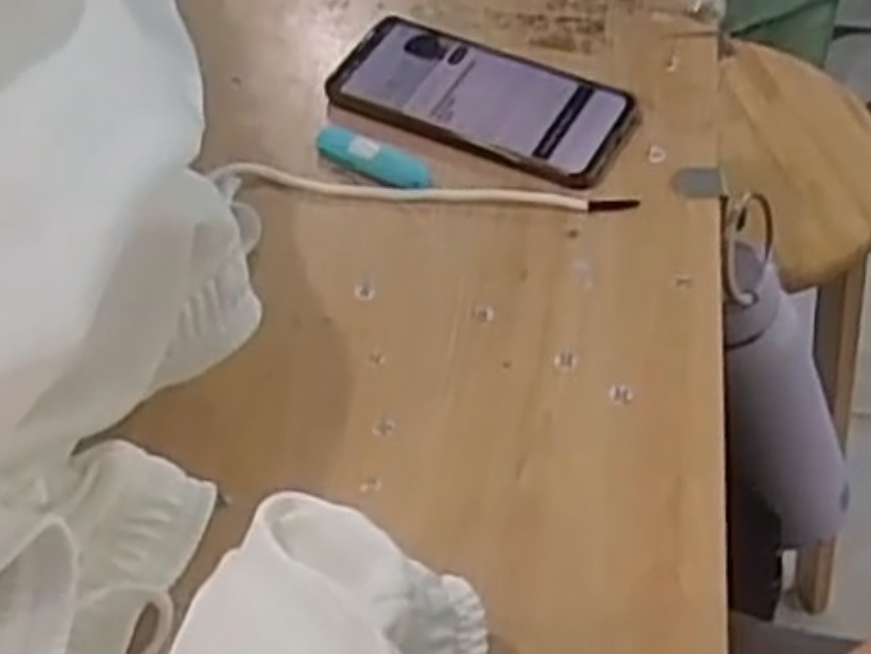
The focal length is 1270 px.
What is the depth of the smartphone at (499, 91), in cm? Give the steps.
Edges: (346, 55), (619, 147)
Actual size across the line of sight ≈ 16.4 cm
Size in pixels = √((619 − 346)² + (147 − 55)²) = 288 px
Depth = focal length × actual size / size in pixels = 1270 × 16.4 / 288 = 72.3 cm
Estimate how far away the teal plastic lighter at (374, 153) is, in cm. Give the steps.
Edges: (316, 138), (432, 183)
Actual size across the line of sight ≈ 6.7 cm
Size in pixels = √((432 − 316)² + (183 − 138)²) = 124 px
Depth = focal length × actual size / size in pixels = 1270 × 6.7 / 124 = 68.6 cm
